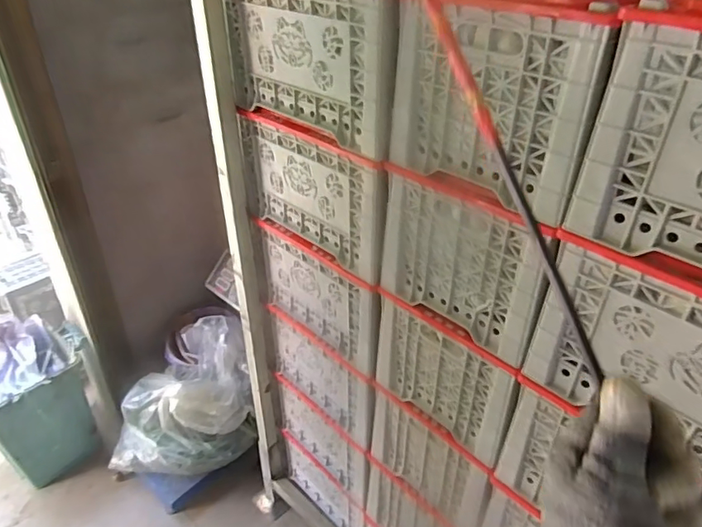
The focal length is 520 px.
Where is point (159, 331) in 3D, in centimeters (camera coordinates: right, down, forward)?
(-68.2, 24.0, 186.5)

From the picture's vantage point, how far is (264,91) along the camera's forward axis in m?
0.96

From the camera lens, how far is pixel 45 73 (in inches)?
52.69

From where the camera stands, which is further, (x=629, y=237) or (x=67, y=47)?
(x=67, y=47)

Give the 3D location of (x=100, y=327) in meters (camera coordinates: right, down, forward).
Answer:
(-0.834, 0.214, 1.749)

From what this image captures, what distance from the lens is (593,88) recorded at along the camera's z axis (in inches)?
21.28

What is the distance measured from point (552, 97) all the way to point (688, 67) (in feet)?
0.46

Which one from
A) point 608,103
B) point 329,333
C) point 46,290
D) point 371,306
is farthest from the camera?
point 46,290

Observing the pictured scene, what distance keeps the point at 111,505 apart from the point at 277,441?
2.311ft

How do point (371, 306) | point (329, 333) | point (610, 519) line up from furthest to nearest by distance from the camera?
point (329, 333) > point (371, 306) > point (610, 519)

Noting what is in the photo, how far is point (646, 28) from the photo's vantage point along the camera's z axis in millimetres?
475

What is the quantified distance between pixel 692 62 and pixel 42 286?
2.36 metres

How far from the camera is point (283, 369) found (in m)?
1.41

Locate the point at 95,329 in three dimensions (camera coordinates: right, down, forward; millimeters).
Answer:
(-854, 220, 1757)

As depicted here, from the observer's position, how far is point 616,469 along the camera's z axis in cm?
26.2

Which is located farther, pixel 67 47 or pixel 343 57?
pixel 67 47

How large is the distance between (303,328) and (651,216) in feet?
2.73

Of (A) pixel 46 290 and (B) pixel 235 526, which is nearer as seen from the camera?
(B) pixel 235 526

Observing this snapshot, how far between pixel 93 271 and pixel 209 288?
38.0 cm

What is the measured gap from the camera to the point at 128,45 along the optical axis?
1485 millimetres

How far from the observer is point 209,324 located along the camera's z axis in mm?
1774

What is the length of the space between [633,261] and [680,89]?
0.598 ft

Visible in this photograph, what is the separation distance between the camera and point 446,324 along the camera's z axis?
2.809ft
